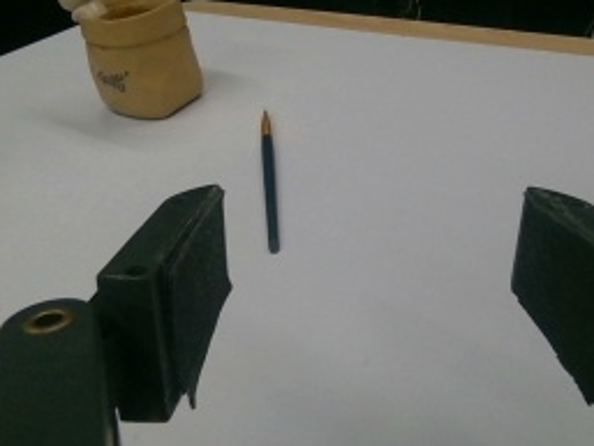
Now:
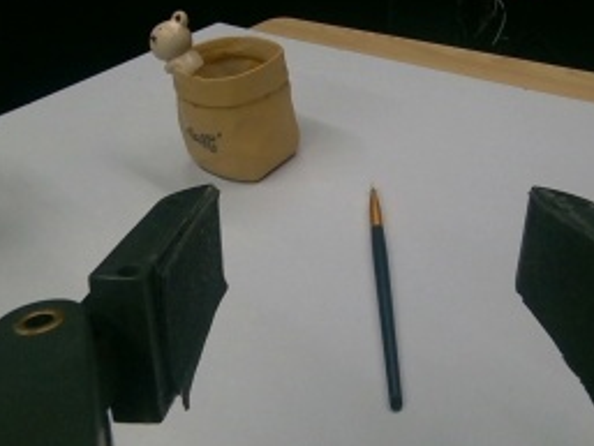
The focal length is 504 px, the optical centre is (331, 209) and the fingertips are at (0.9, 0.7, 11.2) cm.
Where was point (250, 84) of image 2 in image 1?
[151, 25]
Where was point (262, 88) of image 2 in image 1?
[162, 30]
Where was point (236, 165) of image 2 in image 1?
[144, 101]
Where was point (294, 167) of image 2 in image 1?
[200, 106]
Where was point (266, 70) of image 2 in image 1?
[165, 13]
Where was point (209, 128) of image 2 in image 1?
[116, 68]
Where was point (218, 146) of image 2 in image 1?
[126, 85]
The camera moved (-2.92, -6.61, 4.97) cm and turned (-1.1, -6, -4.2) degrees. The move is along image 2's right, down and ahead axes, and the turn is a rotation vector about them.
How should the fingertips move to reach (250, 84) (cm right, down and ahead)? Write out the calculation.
Same point in image 1: (151, 25)
Lens distortion: small
Corrected for the turn = (151, 25) rotated by (1.1, 6, 4.2) degrees = (221, 9)
Shift in y = 9 - 84 = -75 px
Pixels from centre = 9 - 209 = -200 px
Depth = (focal length * move down - pixels from centre * move ahead) / shift = (504 * (-6.61) - (-200) * 4.97) / (-75) = (-3331.44 - (-994)) / (-75) = -2337.44 / (-75) = 31.2 cm
Right of the camera = (x - centre x) * depth / focal length = (250 - 331) * 31.2 / 504 = -5.0 cm
Down from the camera = (y - centre y) * depth / focal length = (84 - 209) * 31.2 / 504 = -7.7 cm
From the fingertips = (right, down, depth) - fingertips = (-5.0, -7.7, 31.2) - (0.9, 0.7, 11.2) = (-5.9, -8.4, 20.0) cm
Between the fingers? no
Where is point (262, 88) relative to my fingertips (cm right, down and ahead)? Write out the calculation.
Same point in image 1: (162, 30)
Lens distortion: small
Corrected for the turn = (162, 30) rotated by (1.1, 6, 4.2) degrees = (231, 14)
Shift in y = 14 - 88 = -74 px
Pixels from centre = 14 - 209 = -195 px
Depth = (focal length * move down - pixels from centre * move ahead) / shift = (504 * (-6.61) - (-195) * 4.97) / (-74) = (-3331.44 - (-969.15)) / (-74) = -2362.29 / (-74) = 31.9 cm
Right of the camera = (x - centre x) * depth / focal length = (262 - 331) * 31.9 / 504 = -4.4 cm
Down from the camera = (y - centre y) * depth / focal length = (88 - 209) * 31.9 / 504 = -7.7 cm
From the fingertips = (right, down, depth) - fingertips = (-4.4, -7.7, 31.9) - (0.9, 0.7, 11.2) = (-5.3, -8.4, 20.7) cm
Between the fingers? no
